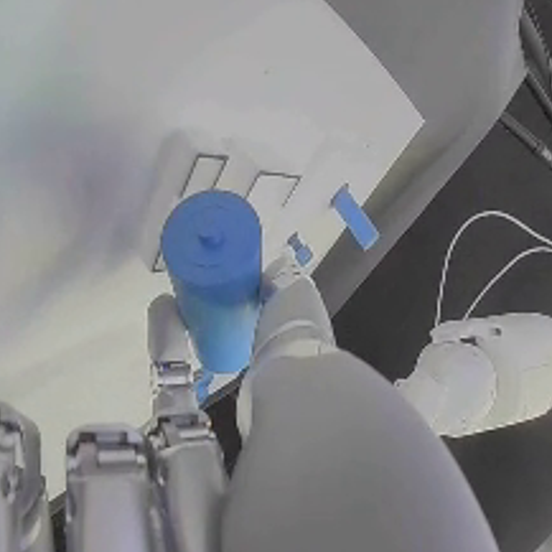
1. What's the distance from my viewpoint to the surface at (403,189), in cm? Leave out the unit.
46.0
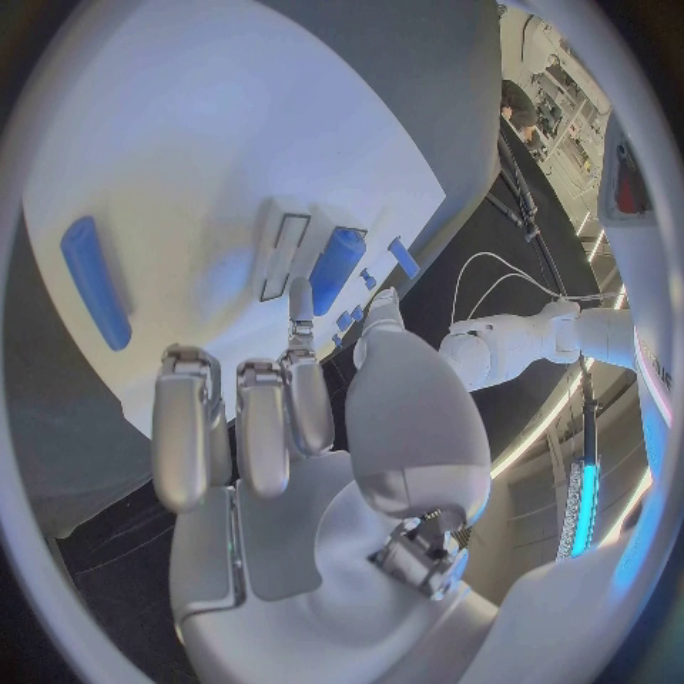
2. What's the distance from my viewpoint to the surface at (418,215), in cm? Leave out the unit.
21.9
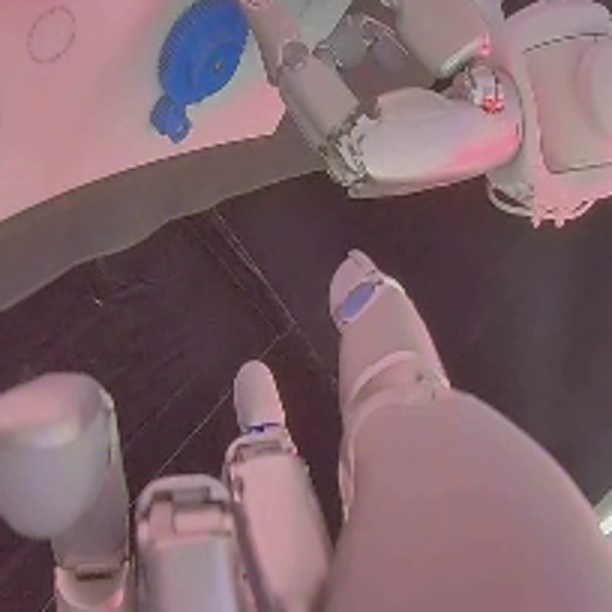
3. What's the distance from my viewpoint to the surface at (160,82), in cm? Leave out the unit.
23.5
